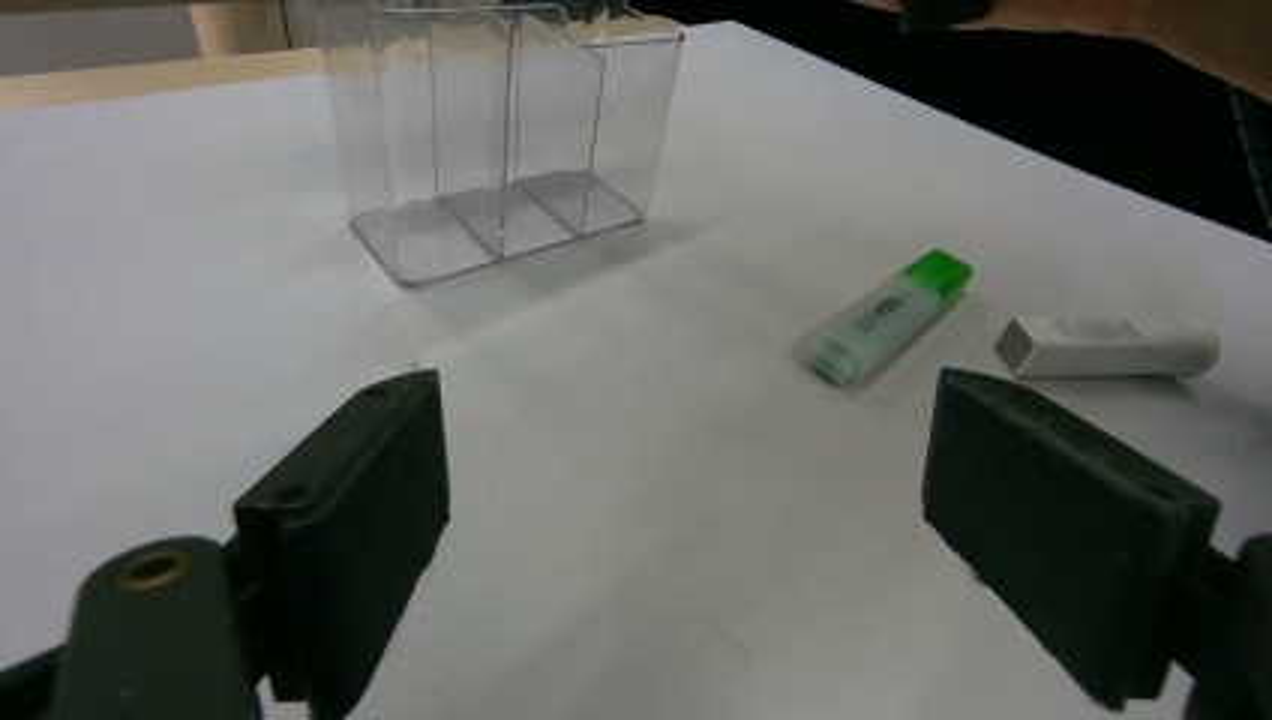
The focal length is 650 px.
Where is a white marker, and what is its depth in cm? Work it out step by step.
Location: (1105, 343)
Edges: (994, 348), (1219, 348)
Span in pixels = 1219 − 994 = 225 px
Actual span ≈ 9.6 cm
Distance from the camera = focal length × actual span ÷ span in pixels = 650 × 9.6 ÷ 225 = 27.7 cm
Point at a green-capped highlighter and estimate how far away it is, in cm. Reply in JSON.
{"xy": [883, 316], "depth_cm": 26.4}
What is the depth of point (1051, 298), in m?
0.328
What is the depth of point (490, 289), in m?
0.260
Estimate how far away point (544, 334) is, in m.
0.244
